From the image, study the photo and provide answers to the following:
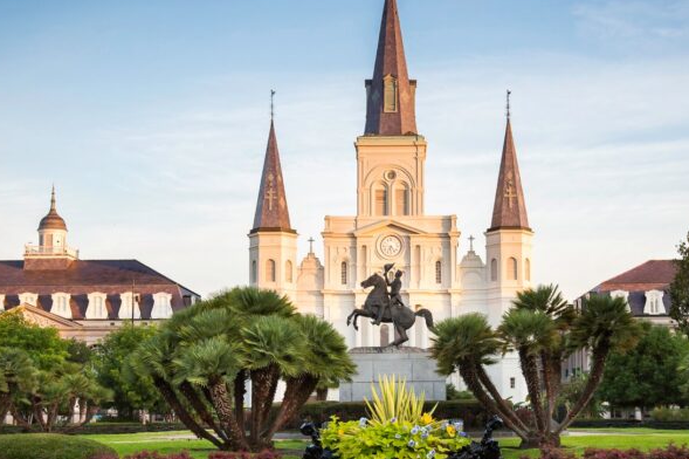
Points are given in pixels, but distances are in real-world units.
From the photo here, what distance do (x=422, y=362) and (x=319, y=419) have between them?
5.67m

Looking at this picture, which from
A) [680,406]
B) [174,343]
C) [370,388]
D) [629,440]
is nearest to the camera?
[174,343]

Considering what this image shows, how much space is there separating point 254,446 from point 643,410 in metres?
50.7

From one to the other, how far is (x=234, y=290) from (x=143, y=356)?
4.28m

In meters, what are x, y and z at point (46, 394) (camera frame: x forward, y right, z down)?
(42.15, -11.32, 6.27)

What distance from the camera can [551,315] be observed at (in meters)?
29.8

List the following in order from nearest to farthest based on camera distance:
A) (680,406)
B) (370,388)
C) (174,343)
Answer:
(174,343)
(370,388)
(680,406)

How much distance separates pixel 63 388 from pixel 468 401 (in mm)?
15607

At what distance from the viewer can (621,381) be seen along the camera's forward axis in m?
66.5

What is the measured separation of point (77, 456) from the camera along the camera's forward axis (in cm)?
1860

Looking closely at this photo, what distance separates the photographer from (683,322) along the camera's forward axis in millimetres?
65969

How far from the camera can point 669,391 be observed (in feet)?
216

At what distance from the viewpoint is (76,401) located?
53589 millimetres

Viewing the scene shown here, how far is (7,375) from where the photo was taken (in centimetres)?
3755

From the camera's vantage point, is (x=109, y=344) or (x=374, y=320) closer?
(x=374, y=320)

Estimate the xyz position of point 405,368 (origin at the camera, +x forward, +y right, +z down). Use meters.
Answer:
(40.99, 2.29, 5.23)

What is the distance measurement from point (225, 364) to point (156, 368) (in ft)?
7.19

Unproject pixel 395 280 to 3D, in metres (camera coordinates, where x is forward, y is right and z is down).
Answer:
(39.70, 1.88, 1.86)

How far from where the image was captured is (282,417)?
26954 mm

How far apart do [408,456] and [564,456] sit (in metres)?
11.5

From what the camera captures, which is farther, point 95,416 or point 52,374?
point 95,416

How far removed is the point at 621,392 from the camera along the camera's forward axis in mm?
66588

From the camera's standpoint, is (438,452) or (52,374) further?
(52,374)
